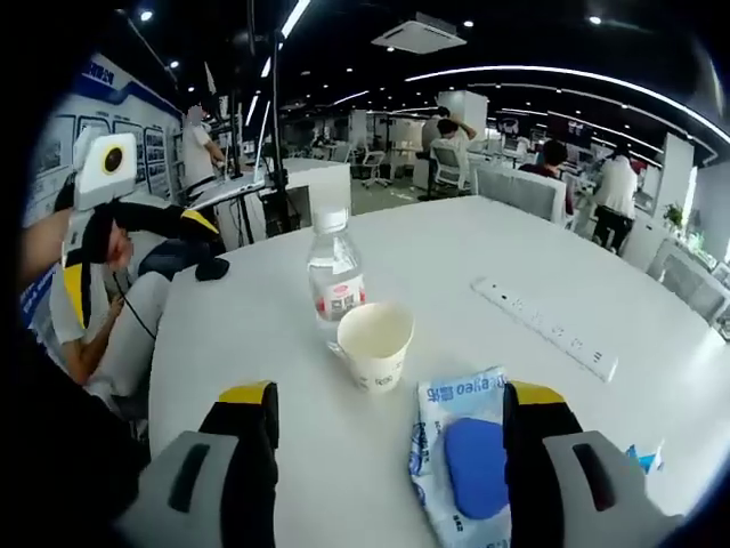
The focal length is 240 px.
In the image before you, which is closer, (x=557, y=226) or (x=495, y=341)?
(x=495, y=341)

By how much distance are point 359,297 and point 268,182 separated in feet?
2.144

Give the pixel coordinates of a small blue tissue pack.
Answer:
(645, 457)

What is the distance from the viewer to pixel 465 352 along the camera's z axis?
300 millimetres

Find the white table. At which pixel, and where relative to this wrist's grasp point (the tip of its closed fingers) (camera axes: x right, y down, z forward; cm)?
(262, 343), offset (-19.0, 4.0, 18.6)

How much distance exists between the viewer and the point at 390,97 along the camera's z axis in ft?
15.246

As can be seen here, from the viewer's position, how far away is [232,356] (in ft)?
0.943

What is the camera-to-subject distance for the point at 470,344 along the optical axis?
311 mm

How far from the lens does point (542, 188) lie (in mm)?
778

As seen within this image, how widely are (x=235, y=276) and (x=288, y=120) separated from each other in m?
5.636

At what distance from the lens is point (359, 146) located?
4.650 metres

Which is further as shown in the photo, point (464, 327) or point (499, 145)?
point (499, 145)

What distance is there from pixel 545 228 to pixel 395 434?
798mm

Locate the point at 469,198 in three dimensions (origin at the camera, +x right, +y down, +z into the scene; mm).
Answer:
(365, -345, 958)

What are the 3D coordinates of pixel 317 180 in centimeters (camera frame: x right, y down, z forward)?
(-59.1, -85.8, 195.5)

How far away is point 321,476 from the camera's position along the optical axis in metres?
0.168

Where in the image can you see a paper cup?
(375,343)

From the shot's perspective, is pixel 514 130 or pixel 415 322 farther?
pixel 514 130

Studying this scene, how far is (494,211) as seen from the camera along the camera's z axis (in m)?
0.809

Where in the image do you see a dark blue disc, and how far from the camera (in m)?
(465, 457), 0.171 m

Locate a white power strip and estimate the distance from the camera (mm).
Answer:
[545,328], 322 mm

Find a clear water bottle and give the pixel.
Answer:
(337, 280)

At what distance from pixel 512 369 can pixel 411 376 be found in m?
0.136
